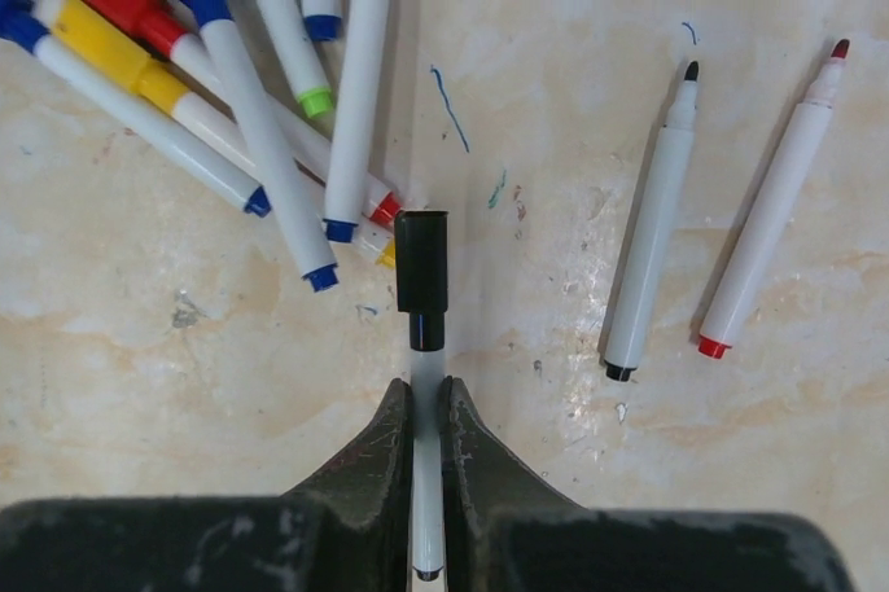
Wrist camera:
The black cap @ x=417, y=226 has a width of 0.5 inches.
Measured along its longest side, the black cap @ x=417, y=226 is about 1.3 inches.
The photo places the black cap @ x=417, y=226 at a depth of 5.0 inches.
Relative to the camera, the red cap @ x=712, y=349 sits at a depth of 6.3 inches.
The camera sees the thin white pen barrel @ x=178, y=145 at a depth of 6.0 inches.
